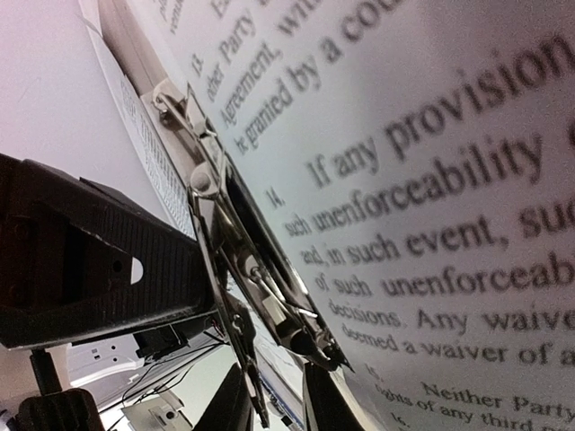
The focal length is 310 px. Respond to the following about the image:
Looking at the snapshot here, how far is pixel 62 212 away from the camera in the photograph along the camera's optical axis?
0.243ft

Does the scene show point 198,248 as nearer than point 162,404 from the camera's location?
Yes

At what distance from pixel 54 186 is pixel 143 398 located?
0.90 metres

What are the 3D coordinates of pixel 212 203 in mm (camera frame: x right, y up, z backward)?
(-17, 3, -76)

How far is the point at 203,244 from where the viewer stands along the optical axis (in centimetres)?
7.7

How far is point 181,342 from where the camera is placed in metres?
0.44

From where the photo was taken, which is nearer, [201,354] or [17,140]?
[17,140]

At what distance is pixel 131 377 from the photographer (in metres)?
0.66

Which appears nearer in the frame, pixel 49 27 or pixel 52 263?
pixel 52 263

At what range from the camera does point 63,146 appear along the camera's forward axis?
1.465 ft

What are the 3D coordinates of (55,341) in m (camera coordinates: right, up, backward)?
(-0.066, -0.037, -0.068)

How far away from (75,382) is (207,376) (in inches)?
22.25

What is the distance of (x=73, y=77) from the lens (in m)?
0.42

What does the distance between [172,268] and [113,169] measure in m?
0.53

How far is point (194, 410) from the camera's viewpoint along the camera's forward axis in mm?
844

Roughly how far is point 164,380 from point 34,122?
697 mm

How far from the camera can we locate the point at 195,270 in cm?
8.3

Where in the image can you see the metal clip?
(243, 260)
